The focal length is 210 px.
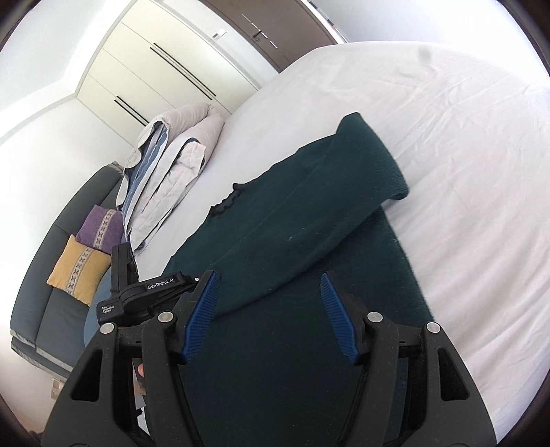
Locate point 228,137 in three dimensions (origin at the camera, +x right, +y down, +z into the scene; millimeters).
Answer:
(-188, -378, 871)

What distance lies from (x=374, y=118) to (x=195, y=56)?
2355 millimetres

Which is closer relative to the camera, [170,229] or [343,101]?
[343,101]

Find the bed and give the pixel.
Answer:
(463,171)

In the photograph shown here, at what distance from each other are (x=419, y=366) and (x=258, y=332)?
0.179 m

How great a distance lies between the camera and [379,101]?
0.288 m

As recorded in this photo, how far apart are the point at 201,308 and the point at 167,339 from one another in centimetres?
2.6

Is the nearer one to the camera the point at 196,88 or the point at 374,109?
the point at 374,109

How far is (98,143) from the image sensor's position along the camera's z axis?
6.103ft

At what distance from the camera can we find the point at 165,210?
86.5 centimetres

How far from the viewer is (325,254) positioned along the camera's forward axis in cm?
20.4

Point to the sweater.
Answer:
(292, 241)

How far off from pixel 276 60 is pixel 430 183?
2863mm

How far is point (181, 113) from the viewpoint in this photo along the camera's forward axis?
0.887m

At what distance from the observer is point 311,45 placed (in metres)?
1.986

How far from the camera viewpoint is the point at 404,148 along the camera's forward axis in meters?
0.208

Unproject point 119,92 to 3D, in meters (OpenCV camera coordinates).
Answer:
(-1.860, -1.606, 1.748)

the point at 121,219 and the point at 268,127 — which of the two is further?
the point at 121,219

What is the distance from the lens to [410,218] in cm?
16.4
